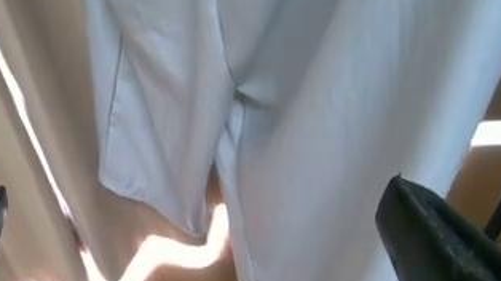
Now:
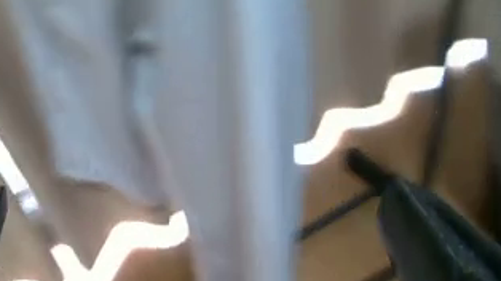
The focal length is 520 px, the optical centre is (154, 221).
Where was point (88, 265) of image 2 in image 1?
[112, 277]
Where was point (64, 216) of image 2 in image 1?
[100, 227]
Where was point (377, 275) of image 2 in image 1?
out of view
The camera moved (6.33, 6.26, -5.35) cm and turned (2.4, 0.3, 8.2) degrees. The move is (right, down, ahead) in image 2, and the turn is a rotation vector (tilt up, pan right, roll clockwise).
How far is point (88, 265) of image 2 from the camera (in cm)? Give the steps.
In image 1: (112, 277)
Lens distortion: small
Without the rotation = (112, 277) rotated by (-2.4, -0.3, -8.2) degrees = (119, 305)
Disparity in y = 305 − 265 = 40 px
Pixels from centre = 305 − 221 = 84 px
Depth = (focal length × move down − pixels from centre × move ahead) / disparity = (520 × 6.26 − 84 × (-5.35)) / 40 = (3255.2 − (-449.4)) / 40 = 3704.6 / 40 = 92.6 cm
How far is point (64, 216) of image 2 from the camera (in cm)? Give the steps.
In image 1: (100, 227)
Lens distortion: small
Without the rotation = (100, 227) rotated by (-2.4, -0.3, -8.2) degrees = (100, 257)
Disparity in y = 257 − 216 = 41 px
Pixels from centre = 257 − 221 = 36 px
Depth = (focal length × move down − pixels from centre × move ahead) / disparity = (520 × 6.26 − 36 × (-5.35)) / 41 = (3255.2 − (-192.6)) / 41 = 3447.8 / 41 = 84.1 cm
